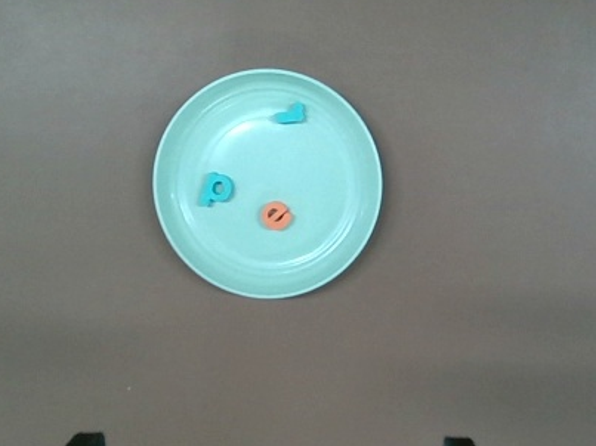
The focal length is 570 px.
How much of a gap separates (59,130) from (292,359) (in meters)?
0.300

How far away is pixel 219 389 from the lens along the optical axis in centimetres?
54.7

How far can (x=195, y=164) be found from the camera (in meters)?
0.517

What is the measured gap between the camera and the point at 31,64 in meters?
0.523

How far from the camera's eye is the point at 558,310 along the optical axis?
515 mm

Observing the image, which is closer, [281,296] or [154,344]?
[281,296]

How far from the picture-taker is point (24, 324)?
55.4cm

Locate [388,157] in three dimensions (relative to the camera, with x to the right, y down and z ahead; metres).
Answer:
(0.080, -0.058, 0.510)

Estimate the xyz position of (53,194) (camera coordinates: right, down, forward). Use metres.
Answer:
(-0.225, -0.026, 0.536)

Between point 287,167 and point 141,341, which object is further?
point 141,341

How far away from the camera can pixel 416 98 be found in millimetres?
503

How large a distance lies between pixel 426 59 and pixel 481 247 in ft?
0.570

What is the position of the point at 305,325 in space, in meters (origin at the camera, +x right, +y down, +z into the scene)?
(0.007, 0.096, 0.533)

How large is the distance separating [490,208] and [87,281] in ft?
1.242

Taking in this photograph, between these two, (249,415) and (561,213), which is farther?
(249,415)

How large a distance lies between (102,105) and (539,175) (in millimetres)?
395

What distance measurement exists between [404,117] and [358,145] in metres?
0.050

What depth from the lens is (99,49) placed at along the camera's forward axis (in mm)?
517

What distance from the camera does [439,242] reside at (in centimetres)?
51.6

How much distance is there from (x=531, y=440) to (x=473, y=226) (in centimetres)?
21.6

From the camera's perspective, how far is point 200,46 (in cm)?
51.1
